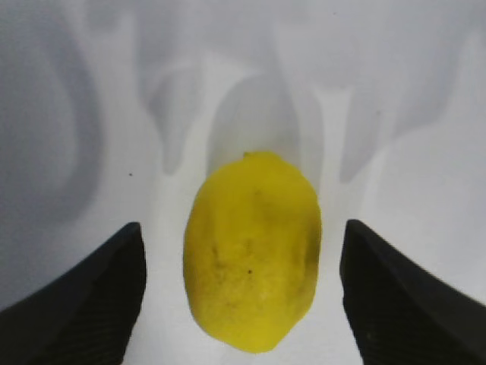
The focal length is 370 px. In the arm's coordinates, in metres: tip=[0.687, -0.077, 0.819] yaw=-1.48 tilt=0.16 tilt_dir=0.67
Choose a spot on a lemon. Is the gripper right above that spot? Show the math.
Lemon: pixel (252, 251)
Spot straight below the gripper: (241, 247)
Gap right in the image ≈ 0.004 m
Gap up in the image ≈ 0.006 m
Image right, in the arm's axes = (cos(yaw), sin(yaw)) = (cos(-1.48), sin(-1.48)) = (0.091, -0.996)
Image up, in the arm's axes = (-sin(yaw), cos(yaw)) = (0.996, 0.091)
Move = gap right × image right + gap up × image up = 0.004 × (0.091, -0.996) + 0.006 × (0.996, 0.091) = (0.006, -0.003) m
New position = tip + move = (0.687, -0.077) + (0.006, -0.003) = (0.693, -0.080) m
Distance to move = √(0.006² + (-0.003)²) = 0.007 m
Lined up (within 0.02 m)? 0.007 < 0.02, so yes
